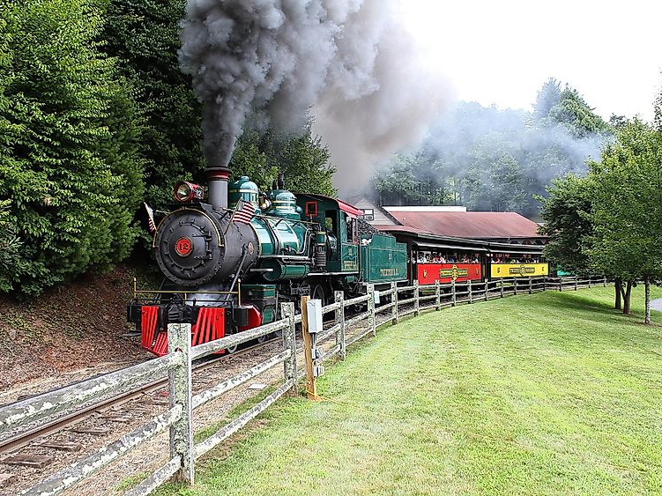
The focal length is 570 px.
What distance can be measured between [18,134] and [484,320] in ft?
37.0

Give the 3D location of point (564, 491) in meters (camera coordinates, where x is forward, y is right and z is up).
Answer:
(3.98, 1.62, -1.68)

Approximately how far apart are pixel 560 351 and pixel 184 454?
811cm

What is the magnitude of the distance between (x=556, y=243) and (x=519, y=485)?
69.6 feet

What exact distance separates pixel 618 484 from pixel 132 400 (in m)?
5.24

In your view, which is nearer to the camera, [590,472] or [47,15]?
[590,472]

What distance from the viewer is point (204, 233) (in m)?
9.73

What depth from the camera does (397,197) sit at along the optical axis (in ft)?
226

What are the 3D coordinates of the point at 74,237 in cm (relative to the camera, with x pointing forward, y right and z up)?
(1054, -475, 20)

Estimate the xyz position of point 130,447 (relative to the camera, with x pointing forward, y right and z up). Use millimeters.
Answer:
(3417, -1204, -1199)

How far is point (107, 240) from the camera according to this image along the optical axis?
11.7m

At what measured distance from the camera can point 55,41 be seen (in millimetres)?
9878

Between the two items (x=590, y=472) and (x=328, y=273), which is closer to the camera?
(x=590, y=472)

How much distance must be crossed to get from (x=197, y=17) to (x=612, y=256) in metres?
12.7

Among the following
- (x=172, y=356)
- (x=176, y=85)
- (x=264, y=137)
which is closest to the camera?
(x=172, y=356)

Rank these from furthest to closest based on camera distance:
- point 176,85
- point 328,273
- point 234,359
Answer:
point 176,85
point 328,273
point 234,359

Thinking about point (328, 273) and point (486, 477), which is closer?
point (486, 477)

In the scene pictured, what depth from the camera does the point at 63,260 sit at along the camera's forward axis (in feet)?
35.2

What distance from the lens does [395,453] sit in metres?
4.69

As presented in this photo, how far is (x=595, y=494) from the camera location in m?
3.93

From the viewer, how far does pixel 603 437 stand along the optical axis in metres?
5.16

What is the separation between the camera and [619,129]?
17.9 metres

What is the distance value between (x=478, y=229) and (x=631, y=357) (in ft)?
99.0
